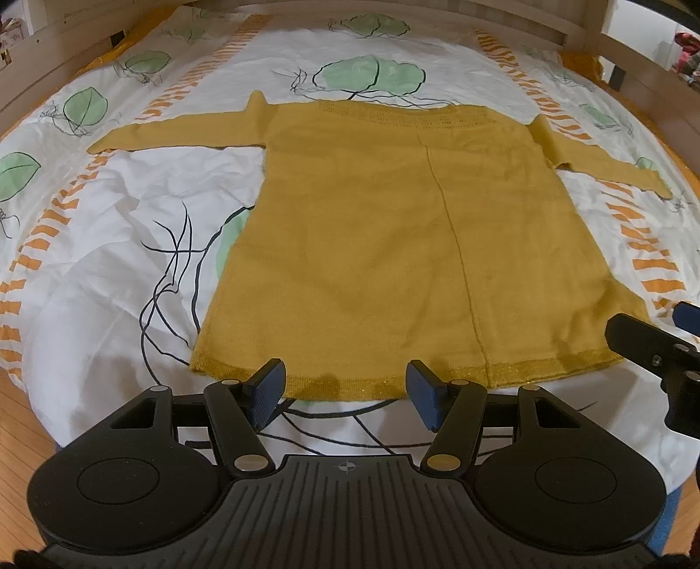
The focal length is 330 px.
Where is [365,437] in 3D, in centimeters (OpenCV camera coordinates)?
(1.3, 9.5, 19.8)

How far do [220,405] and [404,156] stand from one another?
36.9 cm

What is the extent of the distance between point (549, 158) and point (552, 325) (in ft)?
1.020

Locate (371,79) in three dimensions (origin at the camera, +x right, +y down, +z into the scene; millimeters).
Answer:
(52, -425, 546)

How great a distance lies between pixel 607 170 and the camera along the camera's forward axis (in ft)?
1.303

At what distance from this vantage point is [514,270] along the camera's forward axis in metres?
0.268

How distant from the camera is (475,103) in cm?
48.5

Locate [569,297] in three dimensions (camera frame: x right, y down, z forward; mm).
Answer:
(209, 5, 251)

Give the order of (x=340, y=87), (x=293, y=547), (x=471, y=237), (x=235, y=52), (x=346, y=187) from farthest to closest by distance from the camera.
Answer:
1. (x=235, y=52)
2. (x=340, y=87)
3. (x=346, y=187)
4. (x=471, y=237)
5. (x=293, y=547)

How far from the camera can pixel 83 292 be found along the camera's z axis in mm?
199

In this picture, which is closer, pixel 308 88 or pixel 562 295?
pixel 562 295

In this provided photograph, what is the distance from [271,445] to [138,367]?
4.02 inches

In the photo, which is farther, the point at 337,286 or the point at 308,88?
the point at 308,88

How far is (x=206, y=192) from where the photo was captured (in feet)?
1.066

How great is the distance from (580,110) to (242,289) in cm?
89.2

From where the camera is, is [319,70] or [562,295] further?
[319,70]

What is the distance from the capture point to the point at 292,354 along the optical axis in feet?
0.740

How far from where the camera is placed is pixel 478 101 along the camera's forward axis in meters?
0.495

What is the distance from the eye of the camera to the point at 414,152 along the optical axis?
14.93 inches

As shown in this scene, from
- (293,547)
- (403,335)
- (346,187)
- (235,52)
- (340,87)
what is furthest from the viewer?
(235,52)

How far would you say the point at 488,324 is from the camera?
23.7cm

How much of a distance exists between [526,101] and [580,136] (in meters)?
0.145

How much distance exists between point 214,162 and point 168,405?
1.200ft
